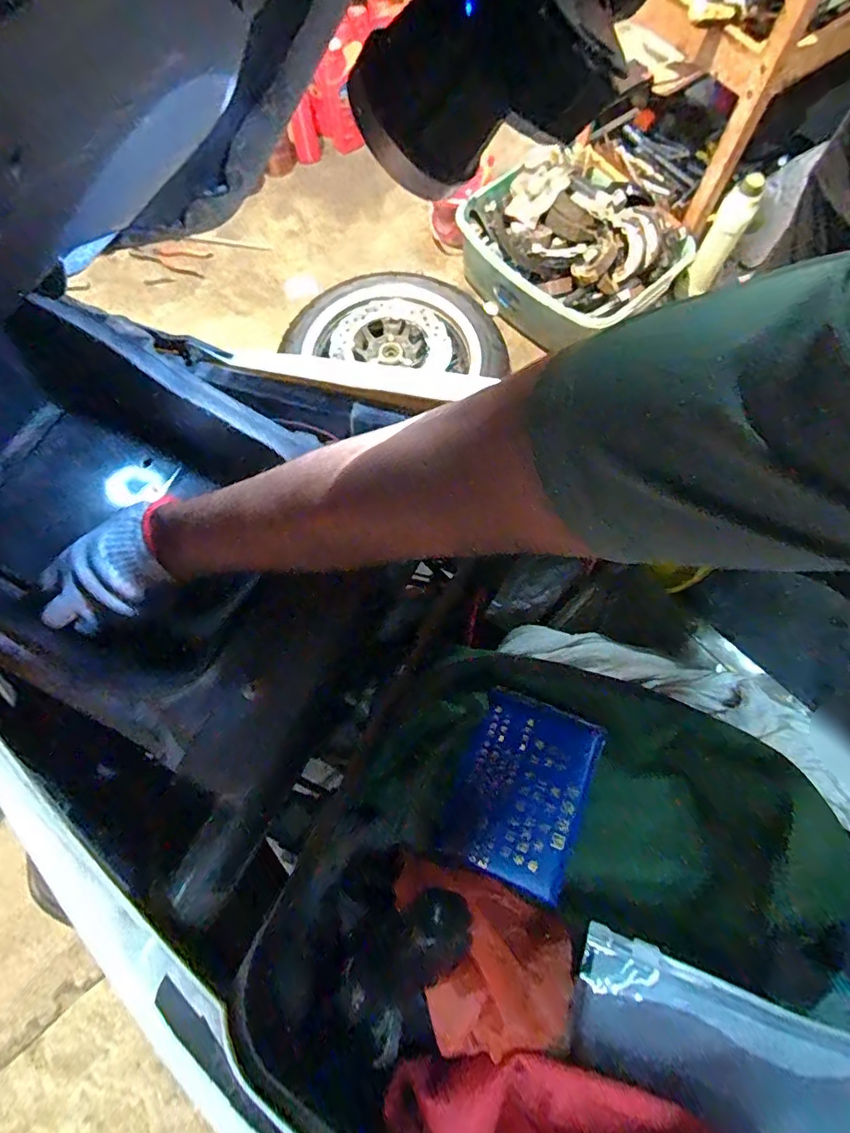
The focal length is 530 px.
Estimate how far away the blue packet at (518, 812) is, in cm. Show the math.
Endpoints: (554, 707), (491, 878)
Real size ≈ 10.8 cm
Apparent size = √((554 - 491)² + (878 - 707)²) = 182 px
Depth = focal length × real size / apparent size = 530 × 10.8 / 182 = 31.5 cm
